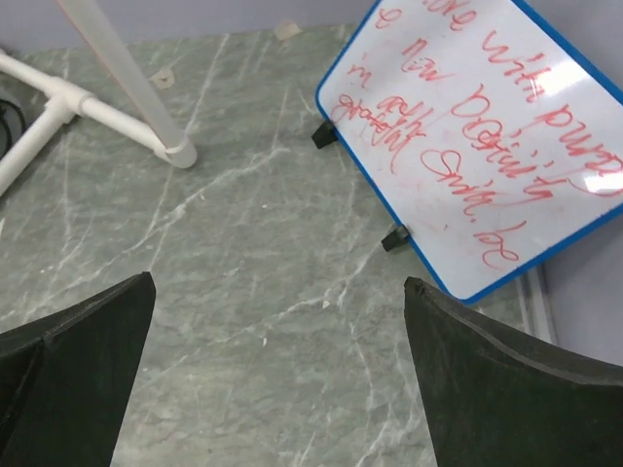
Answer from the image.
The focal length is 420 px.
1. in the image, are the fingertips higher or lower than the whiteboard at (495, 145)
The fingertips are lower in the image.
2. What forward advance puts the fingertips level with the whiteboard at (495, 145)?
21.0cm from the fingertips.
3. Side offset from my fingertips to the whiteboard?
I'd say 18.1cm right.
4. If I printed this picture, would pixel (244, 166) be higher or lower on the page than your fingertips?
In the picture, pixel (244, 166) appears higher than the fingertips.
